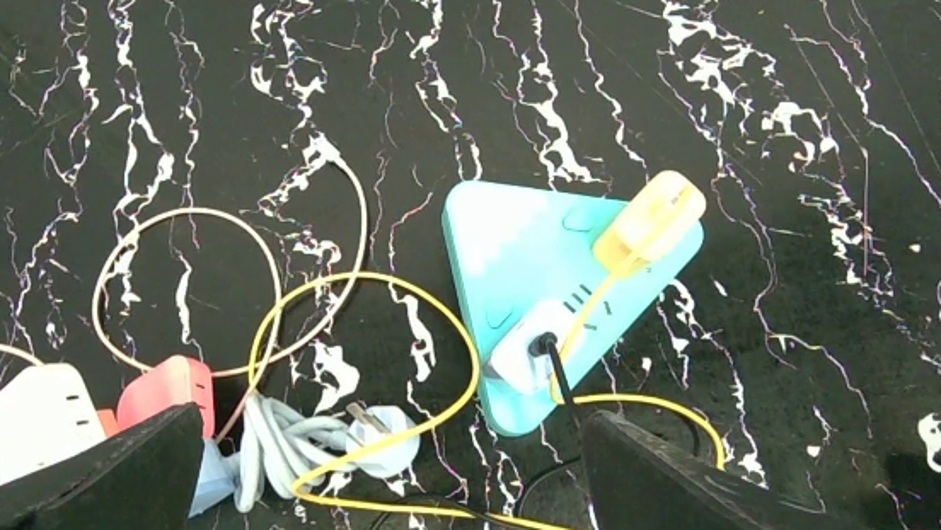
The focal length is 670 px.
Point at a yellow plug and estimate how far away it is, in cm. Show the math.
Position in the image: (657, 218)
Endpoints: (610, 271), (690, 182)
Apparent span = sqrt((690 - 610)**2 + (271 - 182)**2) = 120 px
True span ~ 5.4 cm
Distance from the camera = focal length * true span / apparent span = 670 * 5.4 / 120 = 30.2 cm
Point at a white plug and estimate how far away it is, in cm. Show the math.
Position in the image: (524, 370)
Endpoints: (510, 385), (553, 300)
Apparent span = sqrt((553 - 510)**2 + (385 - 300)**2) = 95 px
True span ~ 4.3 cm
Distance from the camera = focal length * true span / apparent span = 670 * 4.3 / 95 = 30.3 cm
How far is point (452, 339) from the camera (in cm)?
38.2
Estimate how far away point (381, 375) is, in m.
0.383
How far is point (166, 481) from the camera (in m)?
0.128
